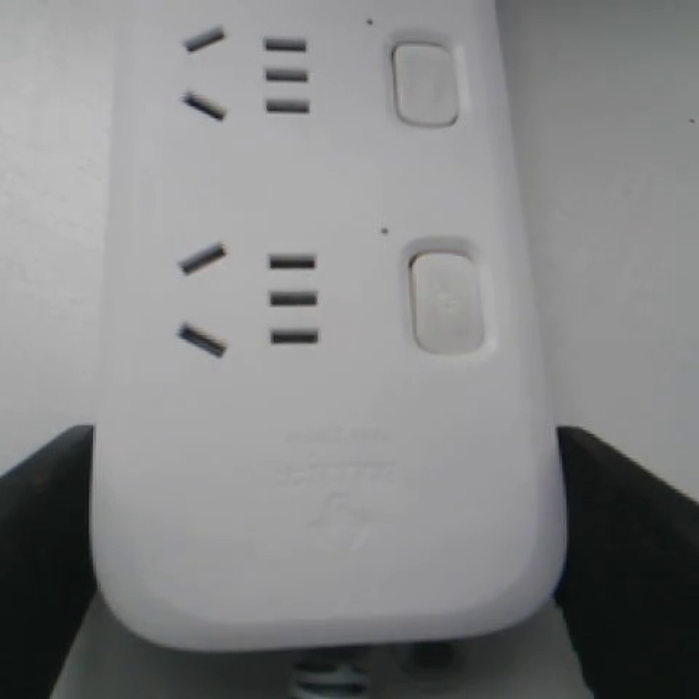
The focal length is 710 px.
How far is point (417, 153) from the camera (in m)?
0.122
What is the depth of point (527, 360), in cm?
11.3
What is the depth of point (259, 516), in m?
0.099
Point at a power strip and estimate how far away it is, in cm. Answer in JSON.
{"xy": [328, 466], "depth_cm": 10.2}
